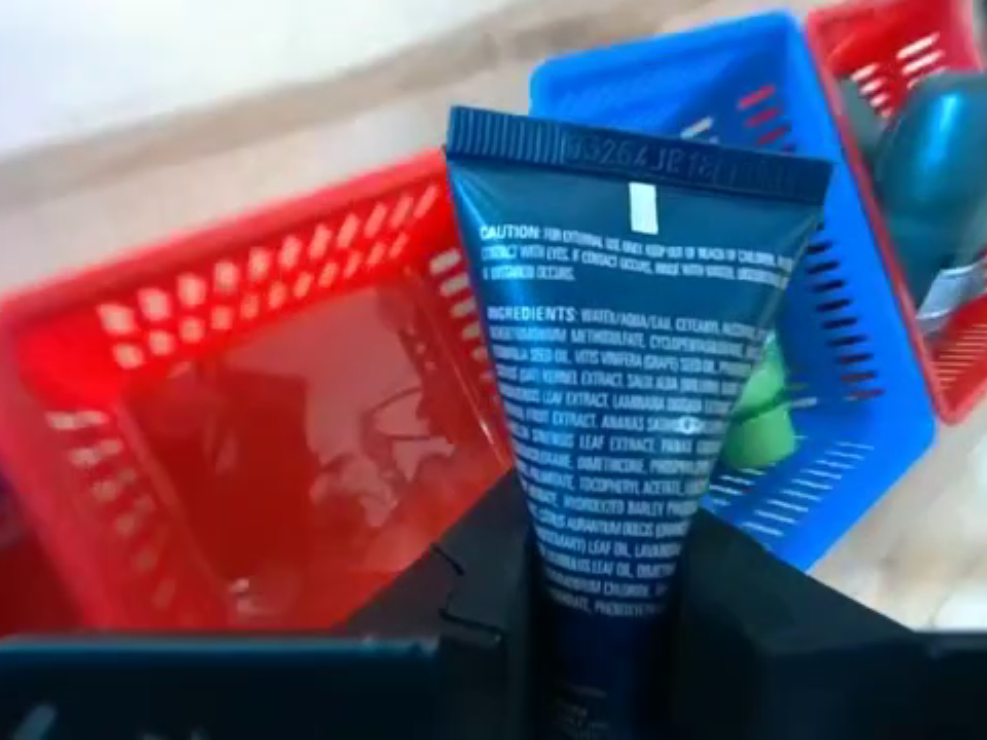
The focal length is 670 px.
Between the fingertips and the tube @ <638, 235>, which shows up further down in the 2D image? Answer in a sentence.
The fingertips are further down in the 2D image.
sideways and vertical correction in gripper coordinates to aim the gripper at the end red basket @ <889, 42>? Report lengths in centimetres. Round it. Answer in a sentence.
Aligning the claw with the end red basket @ <889, 42> in gripper coordinates takes 15 centimetres right and 9 centimetres up.
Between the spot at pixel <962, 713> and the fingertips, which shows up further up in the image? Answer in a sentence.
In the image, the fingertips appear further up.
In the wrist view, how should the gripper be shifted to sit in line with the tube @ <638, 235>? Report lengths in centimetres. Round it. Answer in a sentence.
Move 0 centimetres right and 5 centimetres up to align with the tube @ <638, 235>.
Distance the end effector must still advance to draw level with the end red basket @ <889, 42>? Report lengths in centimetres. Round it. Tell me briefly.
22 centimetres ahead.
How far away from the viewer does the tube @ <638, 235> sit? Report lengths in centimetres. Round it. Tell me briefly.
Looks like 7 centimetres.
